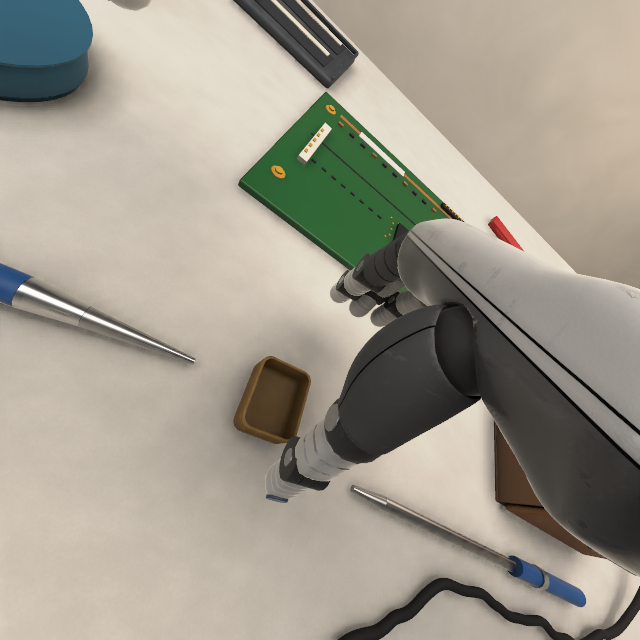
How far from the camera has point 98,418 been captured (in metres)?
0.23

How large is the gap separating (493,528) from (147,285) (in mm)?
514

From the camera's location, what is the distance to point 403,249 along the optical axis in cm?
15.4

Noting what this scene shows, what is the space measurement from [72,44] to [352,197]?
1.193ft

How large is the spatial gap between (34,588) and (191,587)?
0.09 meters

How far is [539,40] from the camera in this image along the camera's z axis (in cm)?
124.9

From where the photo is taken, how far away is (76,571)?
7.55 inches

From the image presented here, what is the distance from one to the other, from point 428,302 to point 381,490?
0.28m

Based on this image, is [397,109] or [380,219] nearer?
[380,219]

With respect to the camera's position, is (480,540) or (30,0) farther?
(480,540)

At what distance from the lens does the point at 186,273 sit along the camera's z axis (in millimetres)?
306

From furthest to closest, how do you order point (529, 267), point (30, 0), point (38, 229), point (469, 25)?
point (469, 25) > point (30, 0) > point (38, 229) > point (529, 267)

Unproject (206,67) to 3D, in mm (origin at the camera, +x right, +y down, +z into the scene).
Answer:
(-169, -377, 443)

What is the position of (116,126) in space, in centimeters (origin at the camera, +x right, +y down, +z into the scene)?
(-22.5, -21.4, 32.8)

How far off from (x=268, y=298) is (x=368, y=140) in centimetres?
44.4

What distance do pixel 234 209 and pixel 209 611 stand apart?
15.12 inches

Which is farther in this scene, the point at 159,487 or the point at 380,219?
the point at 380,219

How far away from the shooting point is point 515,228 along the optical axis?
0.90 m

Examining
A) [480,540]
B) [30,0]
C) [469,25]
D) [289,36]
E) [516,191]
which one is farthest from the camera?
[516,191]

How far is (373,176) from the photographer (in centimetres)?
55.3

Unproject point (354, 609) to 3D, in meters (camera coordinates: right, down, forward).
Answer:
(0.031, 0.263, 0.269)

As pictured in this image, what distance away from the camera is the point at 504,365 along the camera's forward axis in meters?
0.08

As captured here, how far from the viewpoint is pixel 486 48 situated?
1316 mm
